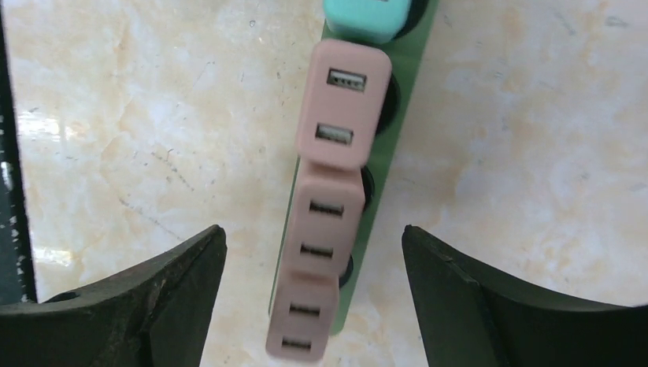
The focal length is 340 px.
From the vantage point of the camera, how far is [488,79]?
0.18 meters

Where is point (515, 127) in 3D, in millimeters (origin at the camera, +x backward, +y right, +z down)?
(-184, 104, -30)

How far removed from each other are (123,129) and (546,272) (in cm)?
27.1

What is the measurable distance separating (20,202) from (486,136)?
289 millimetres

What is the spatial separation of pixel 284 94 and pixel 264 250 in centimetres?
9.8

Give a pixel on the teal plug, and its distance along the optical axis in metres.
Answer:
(370, 14), 0.101 metres

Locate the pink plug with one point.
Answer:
(342, 105)

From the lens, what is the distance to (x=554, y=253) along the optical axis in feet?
0.68

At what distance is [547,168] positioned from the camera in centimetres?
18.9

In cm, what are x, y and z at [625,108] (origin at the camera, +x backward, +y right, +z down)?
(-17.7, 15.9, -4.0)

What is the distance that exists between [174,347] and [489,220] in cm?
17.8

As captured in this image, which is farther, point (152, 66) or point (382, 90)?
point (152, 66)

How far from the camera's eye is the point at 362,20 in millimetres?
102

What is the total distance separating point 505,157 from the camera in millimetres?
189

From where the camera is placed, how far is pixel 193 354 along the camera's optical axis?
11.2cm

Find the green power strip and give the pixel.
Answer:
(372,215)

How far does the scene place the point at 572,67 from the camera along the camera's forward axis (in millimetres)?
172

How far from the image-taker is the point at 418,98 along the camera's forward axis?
0.18 m

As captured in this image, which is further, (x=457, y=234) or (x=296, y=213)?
(x=457, y=234)

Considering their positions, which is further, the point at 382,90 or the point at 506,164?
the point at 506,164
